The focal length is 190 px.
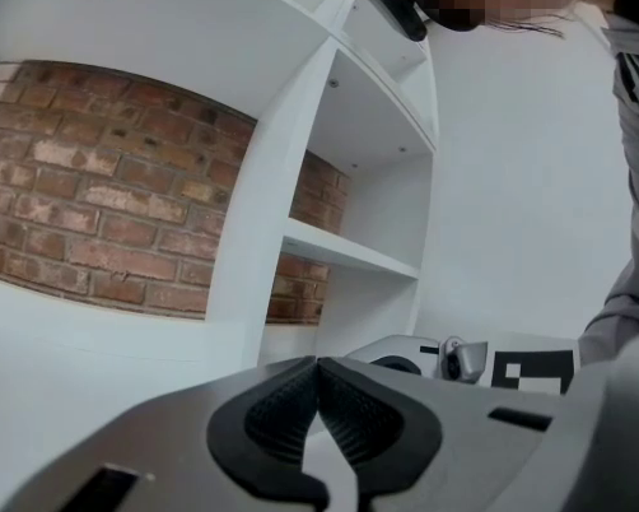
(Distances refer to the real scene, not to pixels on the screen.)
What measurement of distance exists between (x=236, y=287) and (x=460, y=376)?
19.9 cm

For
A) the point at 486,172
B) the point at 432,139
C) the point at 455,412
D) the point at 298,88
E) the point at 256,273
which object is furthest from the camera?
the point at 486,172

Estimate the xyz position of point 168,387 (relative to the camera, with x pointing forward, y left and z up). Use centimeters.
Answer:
(26.0, 28.7, -24.7)

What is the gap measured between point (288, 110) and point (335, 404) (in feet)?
0.856

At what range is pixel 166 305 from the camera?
329 millimetres

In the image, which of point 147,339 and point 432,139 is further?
point 432,139

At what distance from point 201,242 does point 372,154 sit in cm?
41.1

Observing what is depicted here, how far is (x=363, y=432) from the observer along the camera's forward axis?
6.5 centimetres

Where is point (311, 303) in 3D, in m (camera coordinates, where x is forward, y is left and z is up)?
(0.561, 0.025, -0.143)

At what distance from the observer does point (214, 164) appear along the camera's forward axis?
0.375 m

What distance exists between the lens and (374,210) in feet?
1.349

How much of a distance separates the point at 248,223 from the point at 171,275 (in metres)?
0.287

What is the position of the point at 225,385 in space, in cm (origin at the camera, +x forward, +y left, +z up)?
(6.7, 4.0, -5.5)

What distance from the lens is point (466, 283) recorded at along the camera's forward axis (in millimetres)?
511

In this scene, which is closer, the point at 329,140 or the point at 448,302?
the point at 329,140

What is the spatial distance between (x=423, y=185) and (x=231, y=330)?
384 millimetres

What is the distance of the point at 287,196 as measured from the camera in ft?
0.487

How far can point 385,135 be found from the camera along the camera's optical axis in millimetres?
318

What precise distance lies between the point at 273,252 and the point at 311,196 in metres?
0.424

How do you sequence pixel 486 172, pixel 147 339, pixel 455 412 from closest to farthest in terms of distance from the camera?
1. pixel 455 412
2. pixel 147 339
3. pixel 486 172

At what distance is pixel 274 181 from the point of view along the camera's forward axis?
154mm

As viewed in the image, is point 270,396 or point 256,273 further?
point 256,273

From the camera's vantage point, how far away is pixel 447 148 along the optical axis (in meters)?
0.629
